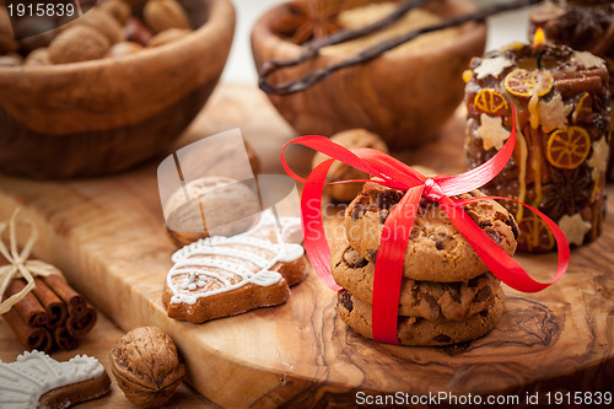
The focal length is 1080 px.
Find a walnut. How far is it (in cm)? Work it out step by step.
Position in the image: (210, 209)
Edge pixels: (166, 219), (257, 199)
Size in pixels = √((257 - 166)² + (219 - 199)²) = 93 px
Real size ≈ 4.2 cm
Distance = focal length × real size / size in pixels = 1080 × 4.2 / 93 = 48.8 cm
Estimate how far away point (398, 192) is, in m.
0.42
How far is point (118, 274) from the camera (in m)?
0.48
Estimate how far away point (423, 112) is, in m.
0.55
